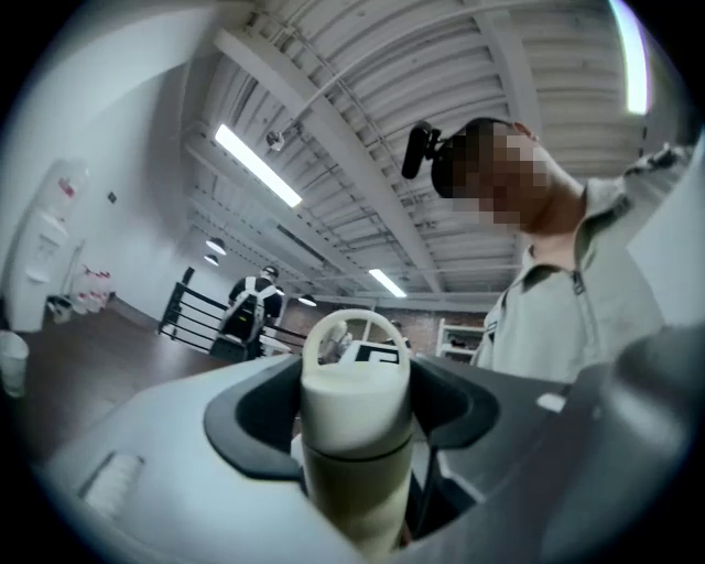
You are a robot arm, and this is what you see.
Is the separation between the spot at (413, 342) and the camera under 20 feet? yes
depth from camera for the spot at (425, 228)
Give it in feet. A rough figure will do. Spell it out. seven feet
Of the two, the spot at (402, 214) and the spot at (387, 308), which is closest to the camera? the spot at (402, 214)
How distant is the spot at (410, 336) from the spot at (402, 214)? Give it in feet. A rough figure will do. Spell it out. nine feet
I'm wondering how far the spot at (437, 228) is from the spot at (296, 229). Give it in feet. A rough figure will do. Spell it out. eight feet
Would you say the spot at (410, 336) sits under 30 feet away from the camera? yes
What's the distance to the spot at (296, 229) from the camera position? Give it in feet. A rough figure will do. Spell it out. nine feet
